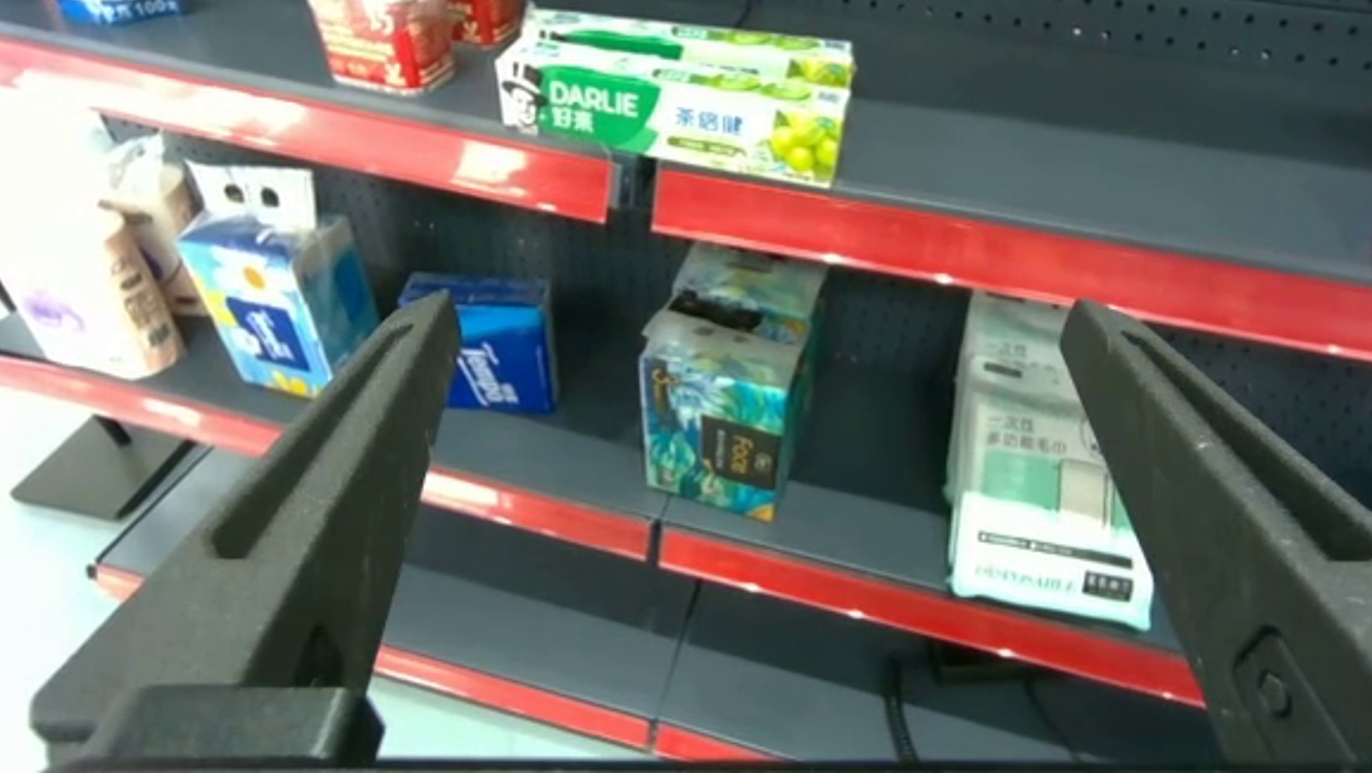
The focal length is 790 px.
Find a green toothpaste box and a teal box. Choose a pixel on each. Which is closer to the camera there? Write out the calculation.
Green toothpaste box: at (664, 108), depth: about 48.1 cm
Teal box: at (284, 286), depth: about 76.4 cm
Compare the depths: 48.1 < 76.4
Closer to the camera: green toothpaste box
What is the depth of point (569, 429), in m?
0.865
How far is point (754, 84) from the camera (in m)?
0.473
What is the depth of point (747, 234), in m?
0.502
